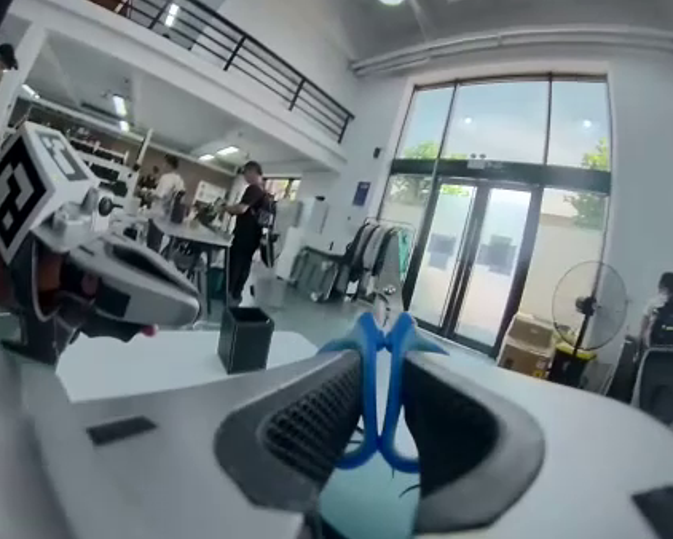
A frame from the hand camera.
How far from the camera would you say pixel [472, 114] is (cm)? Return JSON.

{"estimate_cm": 326.4}

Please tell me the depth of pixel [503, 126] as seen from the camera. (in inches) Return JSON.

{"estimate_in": 113.9}

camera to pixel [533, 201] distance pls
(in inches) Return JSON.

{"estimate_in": 102.7}

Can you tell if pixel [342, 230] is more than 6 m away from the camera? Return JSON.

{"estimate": false}

